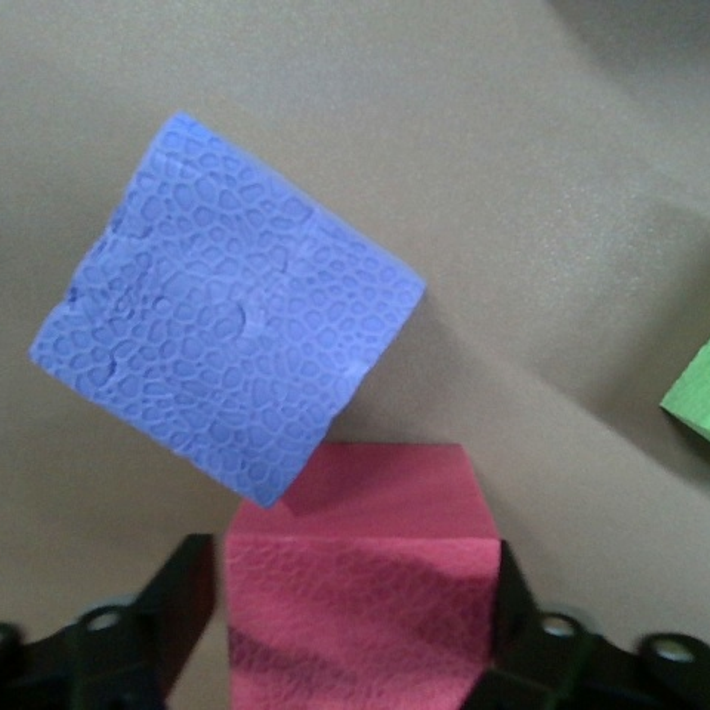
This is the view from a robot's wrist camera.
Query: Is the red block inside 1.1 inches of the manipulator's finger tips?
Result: No.
